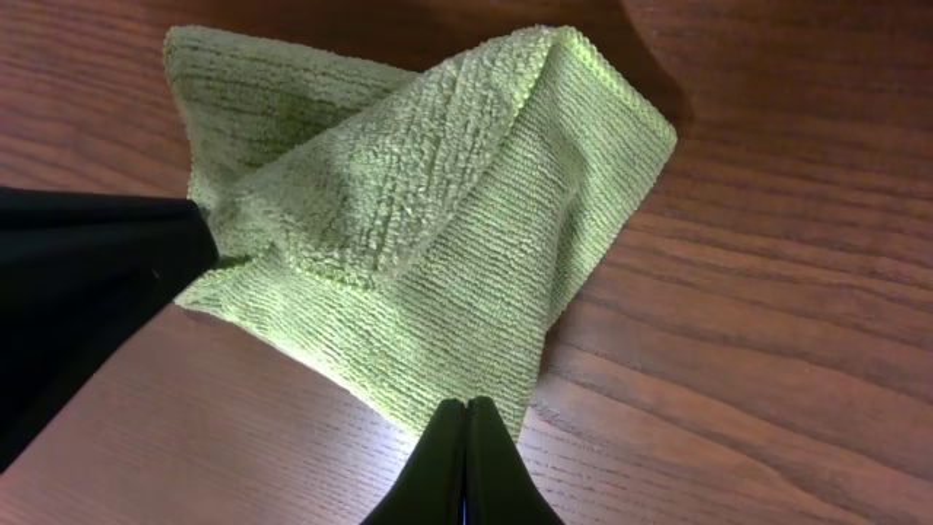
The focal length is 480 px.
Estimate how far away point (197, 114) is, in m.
0.145
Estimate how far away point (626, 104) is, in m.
0.136
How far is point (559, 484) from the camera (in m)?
0.189
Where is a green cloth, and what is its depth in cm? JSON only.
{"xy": [419, 197], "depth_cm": 11.9}
